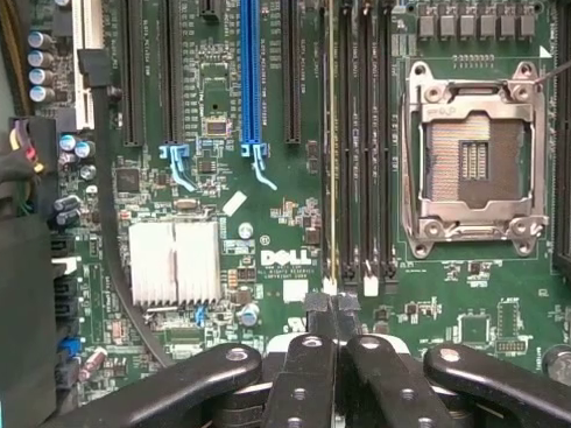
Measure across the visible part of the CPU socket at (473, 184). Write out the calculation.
Real span: about 8.4 cm
Edge pixels: (472, 81), (475, 240)
Span in pixels = sqrt((475 - 472)^2 + (240 - 81)^2) = 159 px
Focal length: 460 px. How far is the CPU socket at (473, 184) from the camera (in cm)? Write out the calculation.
Depth = focal length * real span / span in pixels = 460 * 8.4 / 159 = 24.3 cm
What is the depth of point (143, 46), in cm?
24.0
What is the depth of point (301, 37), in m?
0.239
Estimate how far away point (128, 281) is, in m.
0.244
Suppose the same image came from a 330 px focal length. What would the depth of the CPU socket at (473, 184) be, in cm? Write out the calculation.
Depth = focal length * real span / span in pixels = 330 * 8.4 / 159 = 17.4 cm
